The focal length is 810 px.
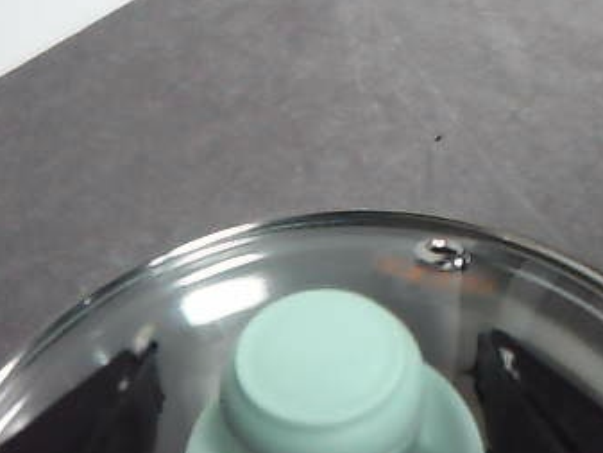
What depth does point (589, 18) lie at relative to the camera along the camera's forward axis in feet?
1.829

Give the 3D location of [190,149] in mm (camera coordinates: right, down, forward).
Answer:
(-65, -45, 476)

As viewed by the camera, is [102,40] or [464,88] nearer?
[464,88]

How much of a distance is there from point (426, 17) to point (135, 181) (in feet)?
0.824

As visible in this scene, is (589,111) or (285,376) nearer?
(285,376)

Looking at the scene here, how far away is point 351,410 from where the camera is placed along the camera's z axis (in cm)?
12.0

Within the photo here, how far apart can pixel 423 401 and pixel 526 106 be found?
38.9 centimetres

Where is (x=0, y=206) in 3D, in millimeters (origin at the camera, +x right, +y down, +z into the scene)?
(-164, -11, 449)

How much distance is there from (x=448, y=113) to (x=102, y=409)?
411 mm

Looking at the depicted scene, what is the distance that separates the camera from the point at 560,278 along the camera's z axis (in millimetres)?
188

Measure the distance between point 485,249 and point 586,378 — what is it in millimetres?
37

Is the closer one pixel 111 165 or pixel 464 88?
pixel 111 165

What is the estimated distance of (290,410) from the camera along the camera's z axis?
120 mm

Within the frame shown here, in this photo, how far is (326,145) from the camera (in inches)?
18.54

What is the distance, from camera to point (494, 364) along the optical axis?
0.357 ft

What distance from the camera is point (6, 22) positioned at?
0.540 meters

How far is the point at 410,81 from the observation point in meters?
0.515

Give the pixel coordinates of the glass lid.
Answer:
(271, 290)
